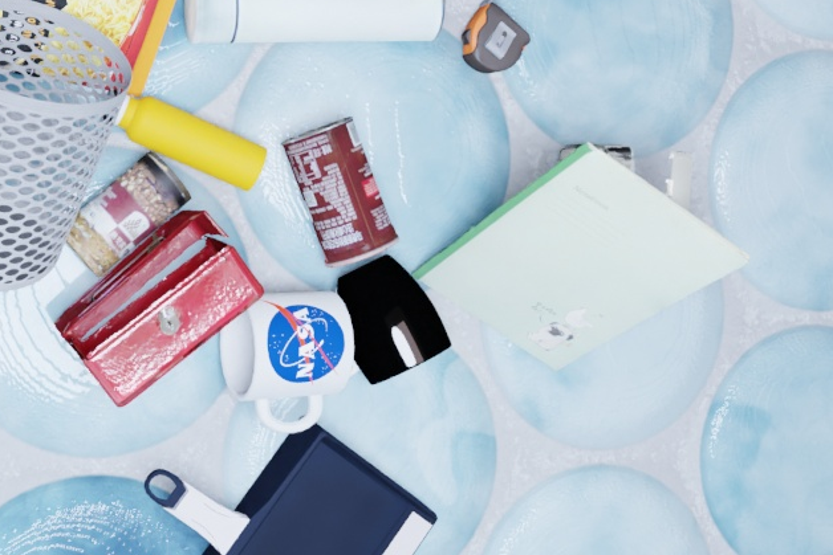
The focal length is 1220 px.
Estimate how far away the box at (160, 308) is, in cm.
102.0
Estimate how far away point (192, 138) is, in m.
1.044
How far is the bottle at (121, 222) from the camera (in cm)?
104.5
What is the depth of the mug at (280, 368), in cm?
106.0
